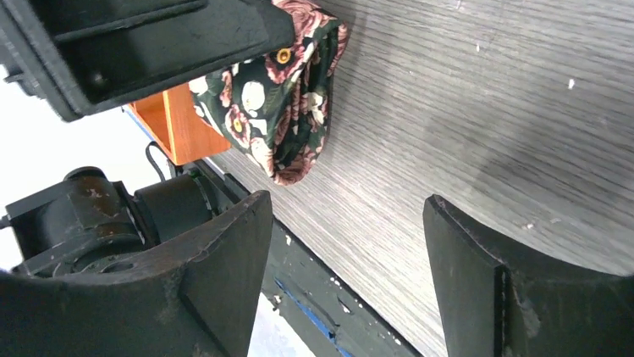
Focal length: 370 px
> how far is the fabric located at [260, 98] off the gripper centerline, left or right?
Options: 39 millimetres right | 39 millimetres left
39 millimetres left
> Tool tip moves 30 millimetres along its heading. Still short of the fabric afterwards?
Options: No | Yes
Yes
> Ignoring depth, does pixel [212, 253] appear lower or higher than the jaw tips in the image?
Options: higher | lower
lower
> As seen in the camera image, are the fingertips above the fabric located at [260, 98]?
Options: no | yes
no
